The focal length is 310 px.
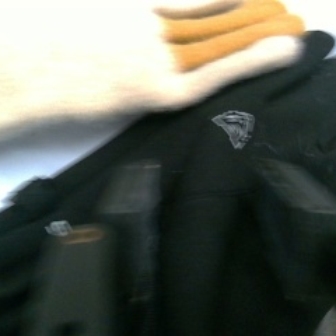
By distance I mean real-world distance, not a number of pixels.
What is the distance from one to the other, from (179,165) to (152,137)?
1.4 cm

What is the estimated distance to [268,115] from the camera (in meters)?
0.103

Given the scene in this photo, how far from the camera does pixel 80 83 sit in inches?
4.10

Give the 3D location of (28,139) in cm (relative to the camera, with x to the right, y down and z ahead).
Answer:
(-5.6, -1.2, 12.5)

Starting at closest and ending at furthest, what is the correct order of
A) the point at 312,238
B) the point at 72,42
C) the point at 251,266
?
1. the point at 312,238
2. the point at 251,266
3. the point at 72,42

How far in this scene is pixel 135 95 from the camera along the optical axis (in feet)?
0.359

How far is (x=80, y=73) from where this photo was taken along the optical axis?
0.105 meters

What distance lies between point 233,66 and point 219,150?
32mm

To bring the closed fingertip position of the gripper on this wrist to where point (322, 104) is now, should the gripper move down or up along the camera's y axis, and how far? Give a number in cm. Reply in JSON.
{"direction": "up", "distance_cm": 3.0}

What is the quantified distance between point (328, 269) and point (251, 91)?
6.5 cm

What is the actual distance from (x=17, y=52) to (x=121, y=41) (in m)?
0.035

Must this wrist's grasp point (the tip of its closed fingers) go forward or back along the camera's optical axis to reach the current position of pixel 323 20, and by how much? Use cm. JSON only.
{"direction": "forward", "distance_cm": 5.2}

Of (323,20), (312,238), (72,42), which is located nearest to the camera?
(312,238)

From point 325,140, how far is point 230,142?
37mm

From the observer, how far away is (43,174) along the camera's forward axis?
11.8cm

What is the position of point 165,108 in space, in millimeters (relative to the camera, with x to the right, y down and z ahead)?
(-1, -20, 101)

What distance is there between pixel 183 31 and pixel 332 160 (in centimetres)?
7.8

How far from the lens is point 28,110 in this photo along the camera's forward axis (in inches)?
3.92

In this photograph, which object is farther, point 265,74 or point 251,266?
point 265,74

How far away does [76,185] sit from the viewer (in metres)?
0.098

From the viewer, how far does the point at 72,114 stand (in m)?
0.103

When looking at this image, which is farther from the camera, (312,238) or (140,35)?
(140,35)

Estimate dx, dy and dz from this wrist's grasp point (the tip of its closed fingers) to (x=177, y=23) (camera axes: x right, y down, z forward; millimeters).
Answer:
(-10, -68, 16)

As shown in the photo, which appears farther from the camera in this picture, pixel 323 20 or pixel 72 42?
pixel 323 20

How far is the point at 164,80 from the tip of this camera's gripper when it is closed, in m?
0.042

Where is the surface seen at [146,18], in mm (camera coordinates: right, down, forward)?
(-9, -61, 125)

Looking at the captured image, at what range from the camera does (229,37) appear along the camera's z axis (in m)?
0.126
